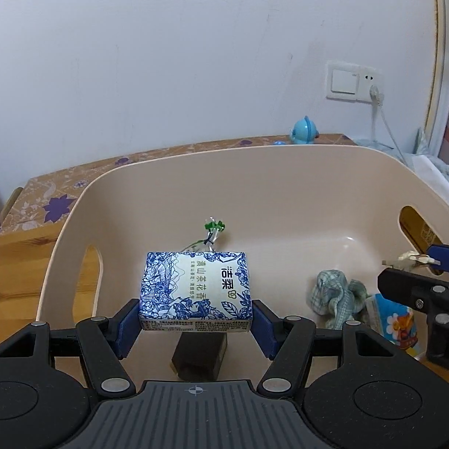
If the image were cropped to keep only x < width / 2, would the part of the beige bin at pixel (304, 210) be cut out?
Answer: Yes
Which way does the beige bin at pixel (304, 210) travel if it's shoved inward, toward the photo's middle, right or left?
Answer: Left
